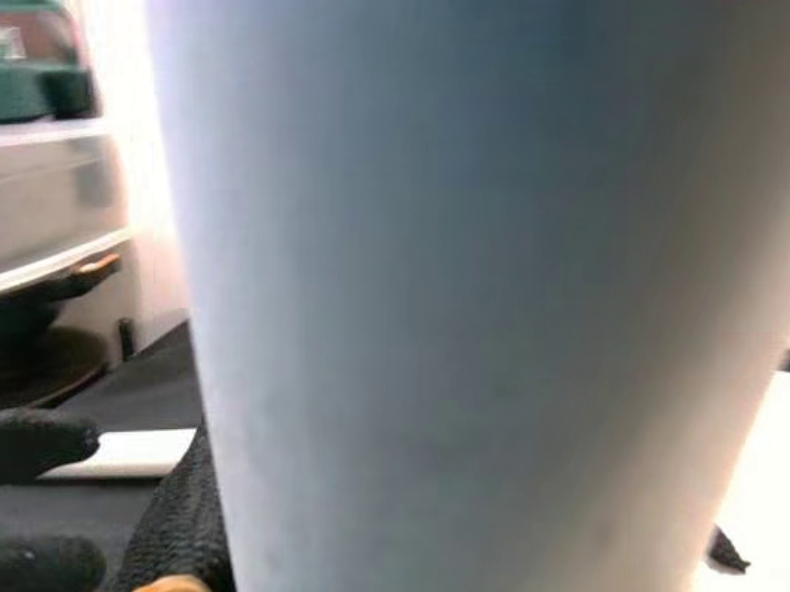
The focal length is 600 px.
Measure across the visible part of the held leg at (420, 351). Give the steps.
Physical size ~ 5.2 cm
Endpoints: (196, 351), (784, 351)
Size in pixels = 784 - 196 = 588 px
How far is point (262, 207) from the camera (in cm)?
4.4
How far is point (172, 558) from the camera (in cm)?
6.7
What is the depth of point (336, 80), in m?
0.04
